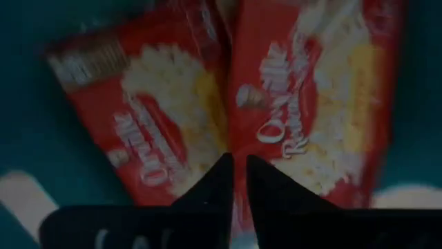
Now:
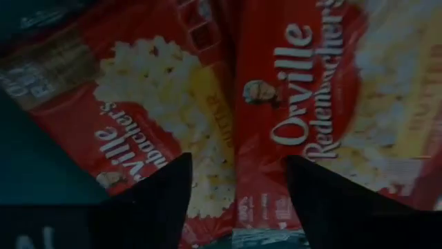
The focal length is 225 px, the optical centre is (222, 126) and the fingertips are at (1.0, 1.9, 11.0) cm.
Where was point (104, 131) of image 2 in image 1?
[122, 115]
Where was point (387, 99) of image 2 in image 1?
[335, 106]
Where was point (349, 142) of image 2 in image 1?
[314, 138]
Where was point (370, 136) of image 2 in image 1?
[328, 134]
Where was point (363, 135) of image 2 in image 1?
[323, 133]
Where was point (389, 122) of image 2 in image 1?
[339, 124]
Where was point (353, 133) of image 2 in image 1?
[316, 131]
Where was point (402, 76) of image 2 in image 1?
[343, 89]
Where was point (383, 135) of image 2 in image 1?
[336, 134]
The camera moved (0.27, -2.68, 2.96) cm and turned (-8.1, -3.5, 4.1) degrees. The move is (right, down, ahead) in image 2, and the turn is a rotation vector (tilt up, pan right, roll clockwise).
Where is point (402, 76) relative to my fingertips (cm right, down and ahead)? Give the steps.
Same point in image 1: (343, 89)
Lens distortion: small
With the camera's turn undone = (343, 89) rotated by (8.1, 3.5, -4.1) degrees = (362, 43)
Parallax in x = 362 - 402 = -40 px
Pixels from centre = 362 - 222 = 140 px
Depth = (focal length * move right - pixels from centre * move ahead) / parallax = (225 * 0.27 - 140 * 2.96) / (-40) = (60.75 - 414.4) / (-40) = -353.65 / (-40) = 8.8 cm
Right of the camera = (x - centre x) * depth / focal length = (402 - 222) * 8.8 / 225 = 7.0 cm
Down from the camera = (y - centre y) * depth / focal length = (76 - 126) * 8.8 / 225 = -2.0 cm
From the fingertips = (right, down, depth) - fingertips = (7.0, -2.0, 8.8) - (1.0, 1.9, 11.0) = (6.0, -3.9, -2.2) cm
Would closing now pinch that exact spot? no
